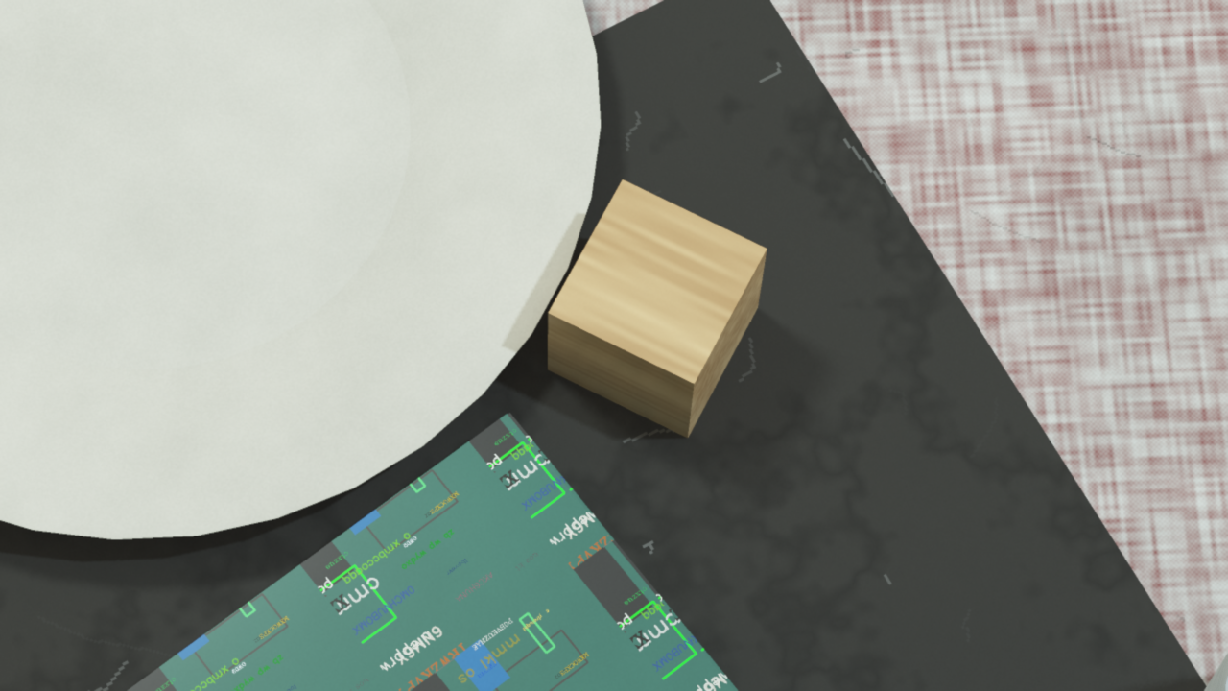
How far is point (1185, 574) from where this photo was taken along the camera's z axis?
999mm

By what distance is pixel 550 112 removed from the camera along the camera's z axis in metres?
1.02

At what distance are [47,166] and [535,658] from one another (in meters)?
0.20

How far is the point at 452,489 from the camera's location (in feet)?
3.22

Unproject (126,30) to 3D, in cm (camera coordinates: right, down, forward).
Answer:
(-13.5, -8.7, 104.3)

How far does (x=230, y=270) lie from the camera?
40.11 inches

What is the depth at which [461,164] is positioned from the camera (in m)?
1.03

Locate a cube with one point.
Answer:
[654, 308]

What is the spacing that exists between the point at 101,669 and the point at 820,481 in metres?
0.20

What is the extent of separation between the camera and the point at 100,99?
3.398ft

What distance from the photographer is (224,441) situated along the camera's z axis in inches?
39.10

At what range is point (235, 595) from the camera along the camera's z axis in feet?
3.25

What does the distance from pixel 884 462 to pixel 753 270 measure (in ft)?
0.22

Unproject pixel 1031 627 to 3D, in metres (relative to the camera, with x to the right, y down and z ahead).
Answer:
(0.110, 0.074, 0.992)

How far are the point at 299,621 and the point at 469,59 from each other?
0.554 ft
